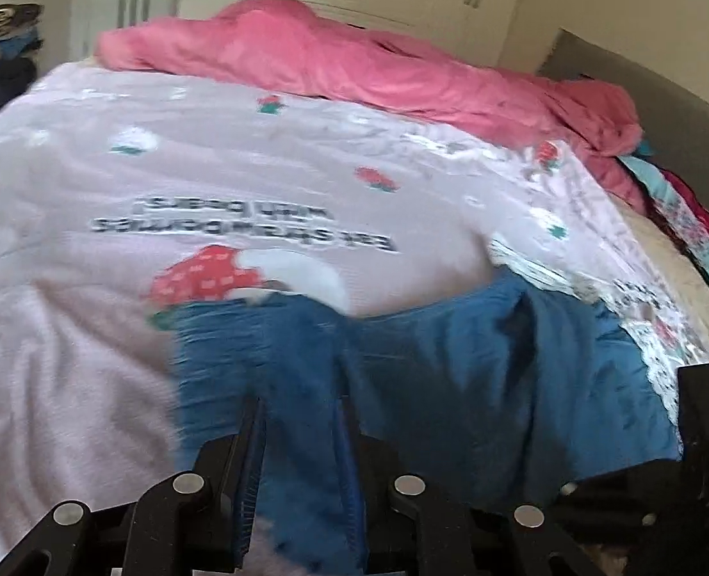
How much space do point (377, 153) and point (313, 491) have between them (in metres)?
0.519

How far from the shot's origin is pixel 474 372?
10.53 inches

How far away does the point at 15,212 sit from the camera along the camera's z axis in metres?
0.252

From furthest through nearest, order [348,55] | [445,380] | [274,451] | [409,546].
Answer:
[348,55] → [445,380] → [274,451] → [409,546]

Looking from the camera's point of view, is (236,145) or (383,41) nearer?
(236,145)

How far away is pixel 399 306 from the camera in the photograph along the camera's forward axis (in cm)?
31.9

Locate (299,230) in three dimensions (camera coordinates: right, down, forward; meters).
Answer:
(-0.049, -0.052, 0.354)

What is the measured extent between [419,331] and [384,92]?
0.724 m

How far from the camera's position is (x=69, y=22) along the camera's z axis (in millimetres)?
2019

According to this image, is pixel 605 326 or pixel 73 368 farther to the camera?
pixel 605 326

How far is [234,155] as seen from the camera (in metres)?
0.428

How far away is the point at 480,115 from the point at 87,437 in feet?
3.371

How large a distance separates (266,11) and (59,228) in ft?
2.256

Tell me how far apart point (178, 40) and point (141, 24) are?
6.21 inches

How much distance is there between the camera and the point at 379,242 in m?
0.381

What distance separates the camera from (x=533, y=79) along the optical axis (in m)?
1.266

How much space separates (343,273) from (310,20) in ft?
4.877

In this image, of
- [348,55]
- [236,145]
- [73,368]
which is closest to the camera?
[73,368]

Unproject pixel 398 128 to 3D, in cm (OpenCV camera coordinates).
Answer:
(8.9, -29.8, 69.6)

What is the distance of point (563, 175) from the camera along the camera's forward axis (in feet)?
2.325

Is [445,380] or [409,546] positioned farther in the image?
[445,380]

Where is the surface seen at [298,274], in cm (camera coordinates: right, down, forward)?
(-4.5, -1.1, 31.1)

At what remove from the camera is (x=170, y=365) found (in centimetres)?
20.4
